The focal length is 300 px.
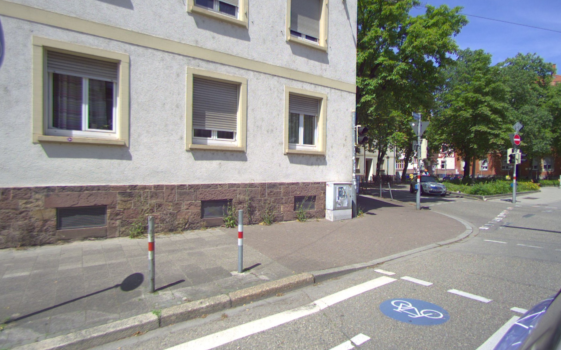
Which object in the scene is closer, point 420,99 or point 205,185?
point 205,185

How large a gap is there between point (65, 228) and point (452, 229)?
9446 mm

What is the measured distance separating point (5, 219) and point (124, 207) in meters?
1.80

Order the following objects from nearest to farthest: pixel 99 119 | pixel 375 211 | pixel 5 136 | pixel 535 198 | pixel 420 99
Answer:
pixel 5 136 → pixel 99 119 → pixel 375 211 → pixel 420 99 → pixel 535 198

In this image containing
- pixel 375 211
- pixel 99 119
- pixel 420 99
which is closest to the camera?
pixel 99 119

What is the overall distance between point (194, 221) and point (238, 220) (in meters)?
1.12

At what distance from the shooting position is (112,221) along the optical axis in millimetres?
6027

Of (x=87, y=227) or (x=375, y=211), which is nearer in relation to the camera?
(x=87, y=227)

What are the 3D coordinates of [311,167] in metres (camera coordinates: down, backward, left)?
(-0.22, -8.89, -0.89)

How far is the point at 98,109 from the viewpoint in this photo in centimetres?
633

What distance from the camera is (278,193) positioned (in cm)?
819

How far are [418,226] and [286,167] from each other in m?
4.24

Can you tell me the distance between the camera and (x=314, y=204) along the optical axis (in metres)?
8.97

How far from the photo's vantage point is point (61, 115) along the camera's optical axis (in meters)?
6.00

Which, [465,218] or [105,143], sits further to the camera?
[465,218]

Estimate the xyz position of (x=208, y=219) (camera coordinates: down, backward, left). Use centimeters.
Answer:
(100, -711, 168)

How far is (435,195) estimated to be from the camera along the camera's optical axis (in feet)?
70.5

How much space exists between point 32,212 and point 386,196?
61.8 ft

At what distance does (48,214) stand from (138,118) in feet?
7.66

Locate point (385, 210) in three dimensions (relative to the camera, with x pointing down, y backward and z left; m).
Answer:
(1.33, -11.92, -4.12)

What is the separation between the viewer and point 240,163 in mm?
7628

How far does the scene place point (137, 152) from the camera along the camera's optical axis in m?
6.33

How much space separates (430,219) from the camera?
1053cm
